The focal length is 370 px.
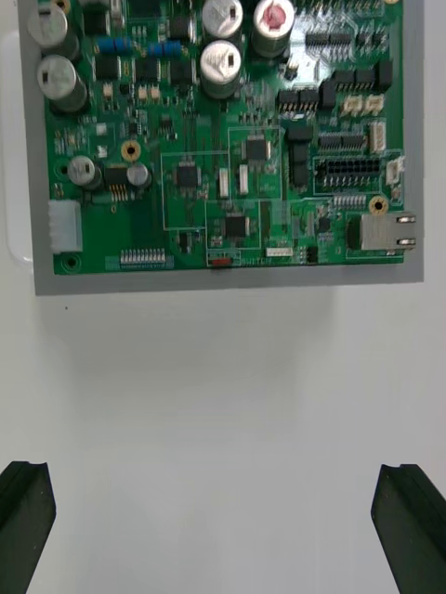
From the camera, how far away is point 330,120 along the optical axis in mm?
173

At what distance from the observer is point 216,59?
157 mm

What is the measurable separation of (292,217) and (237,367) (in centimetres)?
18.2

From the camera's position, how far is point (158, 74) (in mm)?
172

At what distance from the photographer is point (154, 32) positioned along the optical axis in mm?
170

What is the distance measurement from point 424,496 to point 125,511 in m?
0.316

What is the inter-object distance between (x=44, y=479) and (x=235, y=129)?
16.1 cm

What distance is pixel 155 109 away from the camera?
0.174 metres

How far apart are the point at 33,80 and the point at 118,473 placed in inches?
12.08

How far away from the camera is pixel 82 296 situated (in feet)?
1.063

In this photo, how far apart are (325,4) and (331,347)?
0.802 feet

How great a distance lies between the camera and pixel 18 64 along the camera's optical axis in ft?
0.680

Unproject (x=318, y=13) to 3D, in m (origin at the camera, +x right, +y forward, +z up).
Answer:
(0.047, 0.169, 0.133)

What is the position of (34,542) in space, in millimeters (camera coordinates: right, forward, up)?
(-44, 86, -59)

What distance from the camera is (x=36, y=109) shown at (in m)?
0.174

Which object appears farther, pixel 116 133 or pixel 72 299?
pixel 72 299

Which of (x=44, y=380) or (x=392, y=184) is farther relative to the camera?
(x=44, y=380)

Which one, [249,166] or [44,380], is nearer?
[249,166]

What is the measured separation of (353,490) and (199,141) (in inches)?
12.42

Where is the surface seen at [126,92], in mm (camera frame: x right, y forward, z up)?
(-43, 173, 99)

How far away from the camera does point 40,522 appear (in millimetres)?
89
